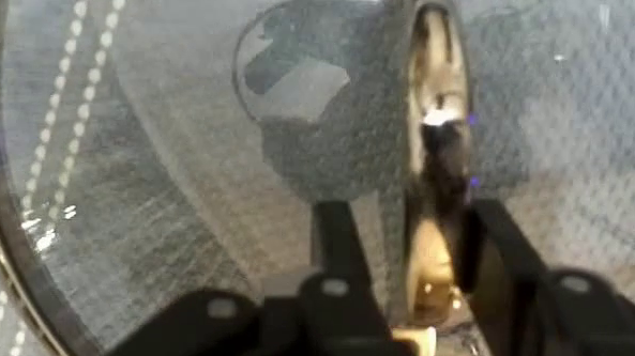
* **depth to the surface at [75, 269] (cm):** 23
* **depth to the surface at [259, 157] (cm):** 23
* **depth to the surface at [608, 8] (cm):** 23
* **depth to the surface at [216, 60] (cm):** 22
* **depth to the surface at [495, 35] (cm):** 23
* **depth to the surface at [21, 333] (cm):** 25
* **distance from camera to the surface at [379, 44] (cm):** 22
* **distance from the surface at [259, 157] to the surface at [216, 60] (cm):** 3
